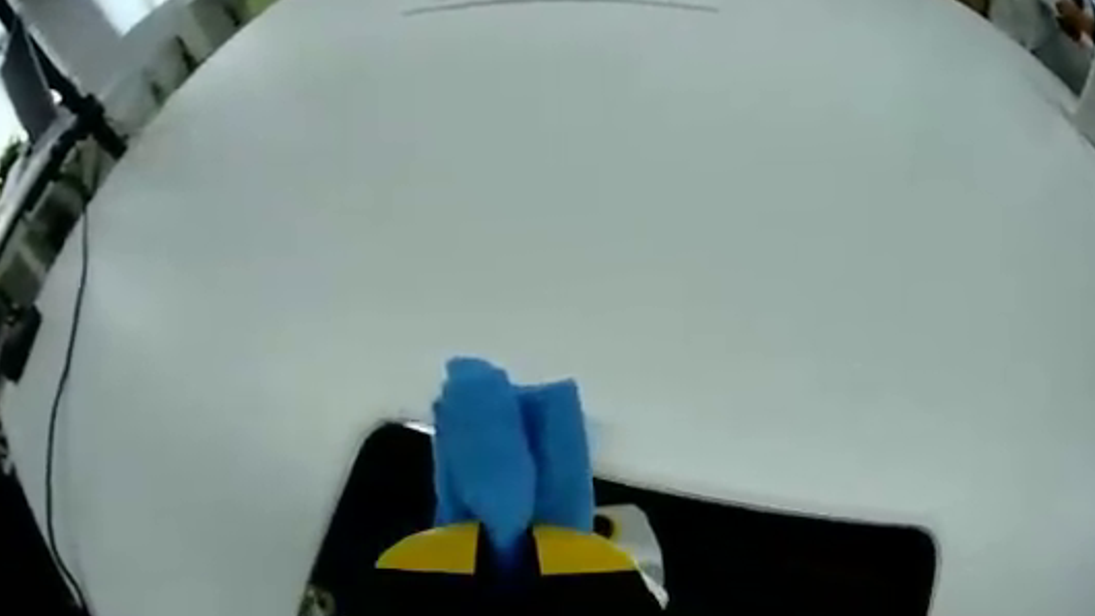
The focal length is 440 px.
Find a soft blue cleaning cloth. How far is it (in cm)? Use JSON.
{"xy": [509, 443], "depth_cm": 11.0}
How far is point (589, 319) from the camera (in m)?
0.159
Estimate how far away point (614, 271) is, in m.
0.166
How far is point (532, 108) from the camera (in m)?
0.225
